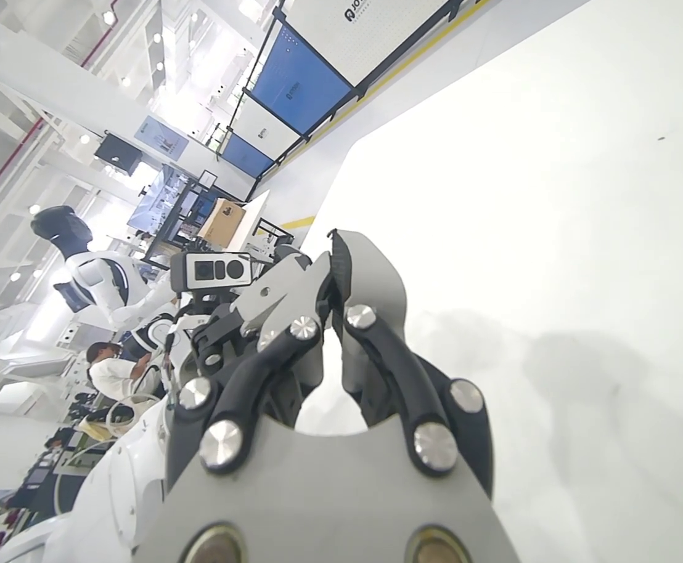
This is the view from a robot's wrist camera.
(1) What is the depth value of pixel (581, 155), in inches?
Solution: 9.1
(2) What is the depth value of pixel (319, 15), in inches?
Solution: 83.2
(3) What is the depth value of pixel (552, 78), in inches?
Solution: 11.0
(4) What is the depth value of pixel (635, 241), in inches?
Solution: 7.3
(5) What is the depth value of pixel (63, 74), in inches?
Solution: 144.9
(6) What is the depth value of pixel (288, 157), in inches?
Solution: 158.7
